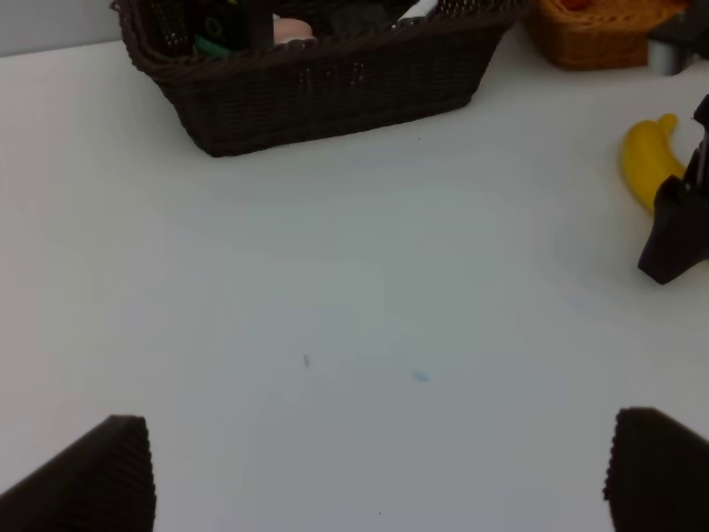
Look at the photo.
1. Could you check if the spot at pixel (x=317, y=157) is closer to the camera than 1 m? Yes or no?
yes
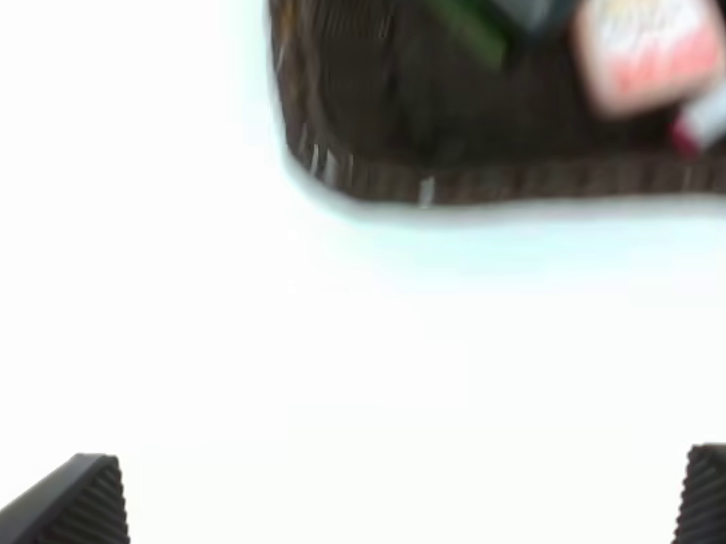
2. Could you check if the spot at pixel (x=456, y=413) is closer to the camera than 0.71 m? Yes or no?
yes
